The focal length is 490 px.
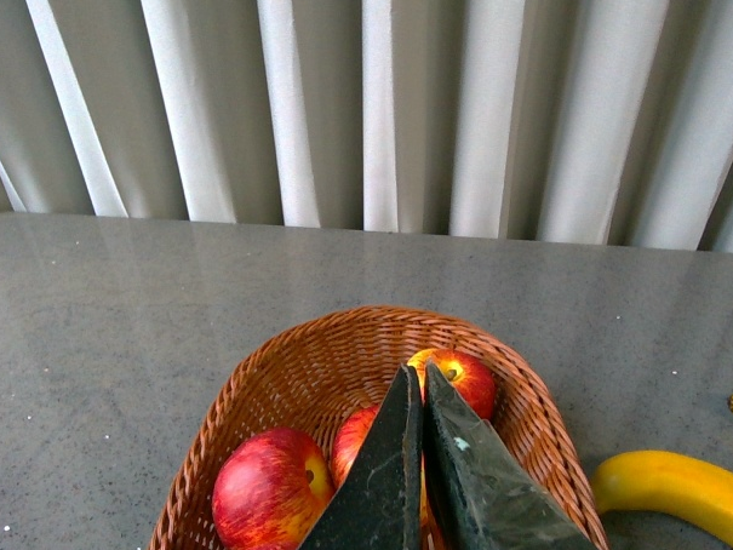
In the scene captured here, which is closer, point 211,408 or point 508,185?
point 211,408

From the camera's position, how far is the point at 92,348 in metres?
0.50

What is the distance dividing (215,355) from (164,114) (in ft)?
1.29

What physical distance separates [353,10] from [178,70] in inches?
8.93

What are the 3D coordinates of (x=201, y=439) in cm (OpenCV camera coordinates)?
(-10.5, 10.5, 30.8)

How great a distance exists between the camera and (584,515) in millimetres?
254

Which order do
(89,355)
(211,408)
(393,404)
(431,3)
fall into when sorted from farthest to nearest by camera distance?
(431,3)
(89,355)
(211,408)
(393,404)

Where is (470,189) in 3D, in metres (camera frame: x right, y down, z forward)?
(0.144, -0.118, 0.665)

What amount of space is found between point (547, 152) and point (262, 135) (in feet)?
1.31

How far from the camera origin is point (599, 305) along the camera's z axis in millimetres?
545

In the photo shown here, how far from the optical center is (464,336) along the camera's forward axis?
0.39 metres

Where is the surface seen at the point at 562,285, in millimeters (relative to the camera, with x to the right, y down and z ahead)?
(239, 12, 585)

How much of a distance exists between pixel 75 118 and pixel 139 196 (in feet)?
0.43

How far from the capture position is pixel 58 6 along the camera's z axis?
1.856 feet

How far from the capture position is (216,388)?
1.454ft

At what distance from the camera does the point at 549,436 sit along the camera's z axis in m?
0.30

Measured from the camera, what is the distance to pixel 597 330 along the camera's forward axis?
0.51 m

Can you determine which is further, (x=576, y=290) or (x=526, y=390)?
(x=576, y=290)

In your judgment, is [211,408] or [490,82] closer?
[211,408]

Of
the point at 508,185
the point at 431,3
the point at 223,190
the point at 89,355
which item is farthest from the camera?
the point at 223,190

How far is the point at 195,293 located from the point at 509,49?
0.47 m

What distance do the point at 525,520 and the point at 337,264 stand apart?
0.58 metres

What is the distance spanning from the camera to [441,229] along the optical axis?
736mm
